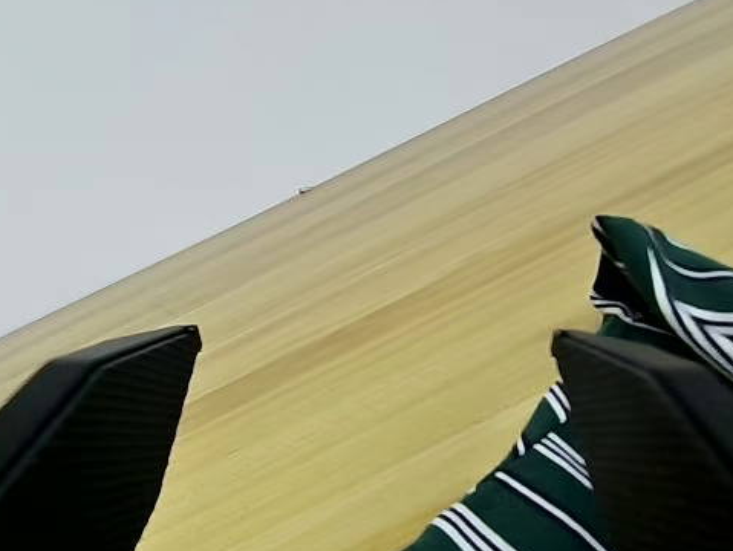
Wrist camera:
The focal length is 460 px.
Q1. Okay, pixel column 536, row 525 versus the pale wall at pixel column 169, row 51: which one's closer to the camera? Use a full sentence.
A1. Of pixel column 536, row 525 and the pale wall at pixel column 169, row 51, the lower depth value goes to pixel column 536, row 525.

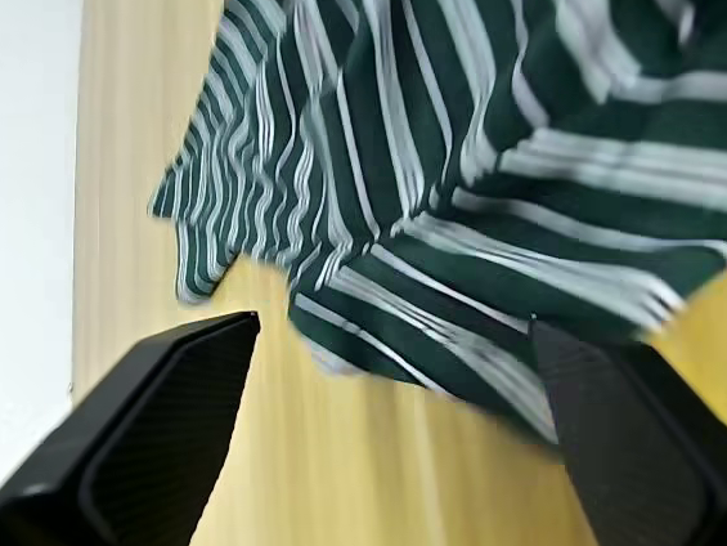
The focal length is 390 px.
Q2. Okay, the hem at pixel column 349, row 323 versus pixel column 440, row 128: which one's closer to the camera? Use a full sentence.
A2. Of the hem at pixel column 349, row 323 and pixel column 440, row 128, the lower depth value goes to pixel column 440, row 128.

